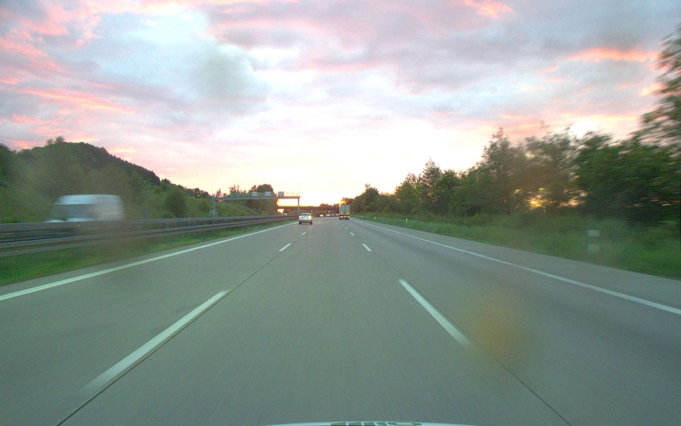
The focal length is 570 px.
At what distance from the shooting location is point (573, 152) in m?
45.5

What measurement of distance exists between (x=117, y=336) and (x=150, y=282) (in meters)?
5.68

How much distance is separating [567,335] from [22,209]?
74.6m

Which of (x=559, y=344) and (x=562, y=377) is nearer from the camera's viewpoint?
(x=562, y=377)

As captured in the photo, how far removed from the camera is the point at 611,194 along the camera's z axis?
108 feet

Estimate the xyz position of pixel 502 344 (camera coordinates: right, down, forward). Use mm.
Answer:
(1867, 1534, 6840)

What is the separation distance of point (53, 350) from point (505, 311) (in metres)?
6.44

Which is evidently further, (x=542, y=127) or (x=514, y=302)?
(x=542, y=127)

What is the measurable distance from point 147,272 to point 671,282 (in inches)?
497

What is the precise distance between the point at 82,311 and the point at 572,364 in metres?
7.14

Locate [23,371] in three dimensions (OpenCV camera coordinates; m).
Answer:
(-3.09, 1.48, 5.48)

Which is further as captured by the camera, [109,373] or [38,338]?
[38,338]

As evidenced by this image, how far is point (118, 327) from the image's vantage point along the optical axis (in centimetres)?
765

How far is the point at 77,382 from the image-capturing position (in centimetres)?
512

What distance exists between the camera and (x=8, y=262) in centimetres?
1425

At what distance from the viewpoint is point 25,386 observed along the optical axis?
5.02 meters

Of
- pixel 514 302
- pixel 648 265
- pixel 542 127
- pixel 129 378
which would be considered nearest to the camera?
pixel 129 378

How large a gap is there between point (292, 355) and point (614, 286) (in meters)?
8.87

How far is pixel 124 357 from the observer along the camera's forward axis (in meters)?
6.11

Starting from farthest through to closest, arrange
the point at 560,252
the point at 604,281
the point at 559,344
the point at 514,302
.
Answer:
the point at 560,252 → the point at 604,281 → the point at 514,302 → the point at 559,344

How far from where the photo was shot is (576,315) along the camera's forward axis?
29.3 ft

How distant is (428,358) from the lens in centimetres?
618

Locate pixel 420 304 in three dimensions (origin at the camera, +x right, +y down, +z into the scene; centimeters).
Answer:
(126, 154, 972)
